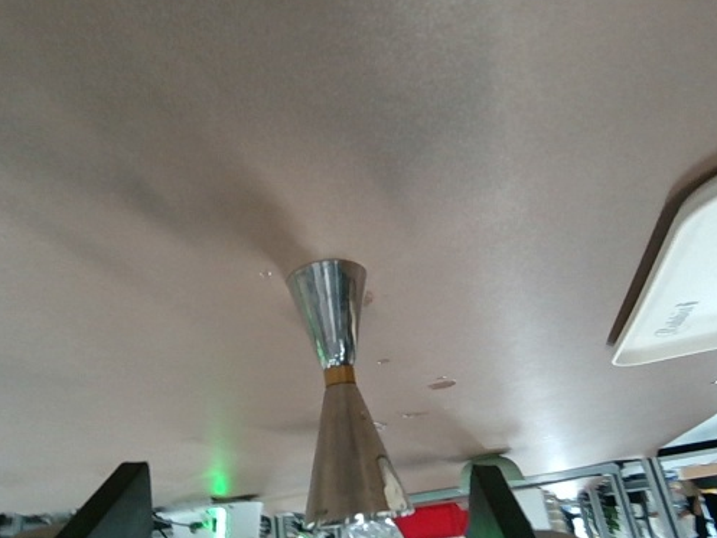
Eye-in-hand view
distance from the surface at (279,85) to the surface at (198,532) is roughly 1.20 m
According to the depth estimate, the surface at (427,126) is 0.19 m from the camera.
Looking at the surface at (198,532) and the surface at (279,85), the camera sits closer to the surface at (279,85).
